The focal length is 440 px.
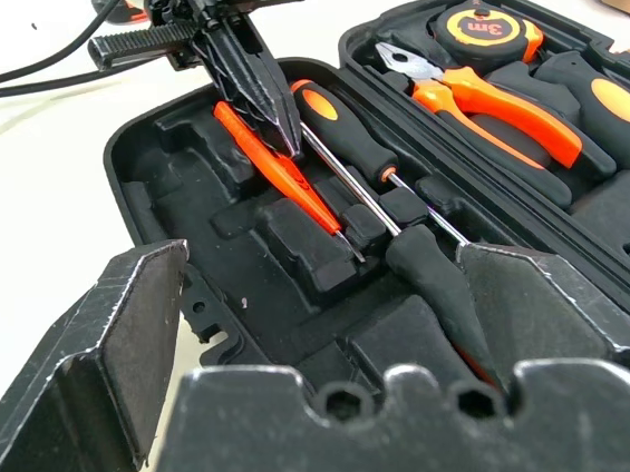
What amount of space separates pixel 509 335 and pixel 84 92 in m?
0.291

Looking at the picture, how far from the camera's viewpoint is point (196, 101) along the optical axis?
0.243 metres

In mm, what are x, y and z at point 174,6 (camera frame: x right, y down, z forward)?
(-68, -112, 212)

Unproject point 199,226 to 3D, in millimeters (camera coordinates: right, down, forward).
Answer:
(-58, -5, 218)

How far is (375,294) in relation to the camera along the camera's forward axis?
19.3 centimetres

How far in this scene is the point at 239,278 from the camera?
7.87 inches

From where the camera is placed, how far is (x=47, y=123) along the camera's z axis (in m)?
0.262

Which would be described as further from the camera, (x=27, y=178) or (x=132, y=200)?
(x=27, y=178)

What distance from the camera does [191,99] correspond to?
0.789ft

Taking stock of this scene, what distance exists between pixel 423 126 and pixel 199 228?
12.5 centimetres

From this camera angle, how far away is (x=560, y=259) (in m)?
0.076

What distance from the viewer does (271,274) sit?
201mm

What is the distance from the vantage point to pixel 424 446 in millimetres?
44

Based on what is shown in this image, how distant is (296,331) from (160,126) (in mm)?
135

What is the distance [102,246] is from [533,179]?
206mm

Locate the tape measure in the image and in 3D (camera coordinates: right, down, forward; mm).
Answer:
(483, 25), at (108, -135, 287)

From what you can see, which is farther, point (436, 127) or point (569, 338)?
point (436, 127)

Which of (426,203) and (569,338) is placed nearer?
(569,338)
